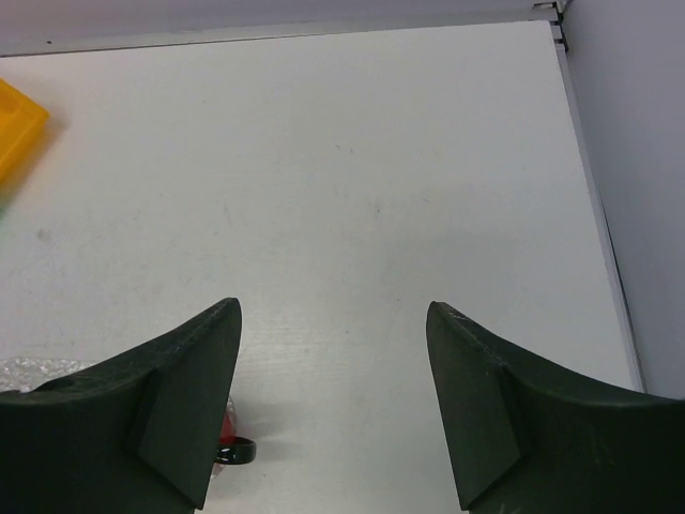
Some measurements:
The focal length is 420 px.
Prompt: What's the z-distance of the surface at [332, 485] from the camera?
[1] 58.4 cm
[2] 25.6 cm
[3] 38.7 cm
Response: [3] 38.7 cm

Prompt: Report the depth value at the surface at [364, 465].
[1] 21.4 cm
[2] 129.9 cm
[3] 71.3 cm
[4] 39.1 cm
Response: [4] 39.1 cm

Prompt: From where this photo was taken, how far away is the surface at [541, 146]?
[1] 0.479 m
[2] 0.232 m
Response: [1] 0.479 m

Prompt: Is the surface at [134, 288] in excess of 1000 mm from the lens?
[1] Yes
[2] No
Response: [2] No

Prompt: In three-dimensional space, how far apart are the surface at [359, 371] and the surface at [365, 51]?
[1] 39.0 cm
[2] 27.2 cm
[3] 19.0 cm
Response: [1] 39.0 cm

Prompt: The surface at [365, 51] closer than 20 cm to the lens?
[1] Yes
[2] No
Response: [2] No

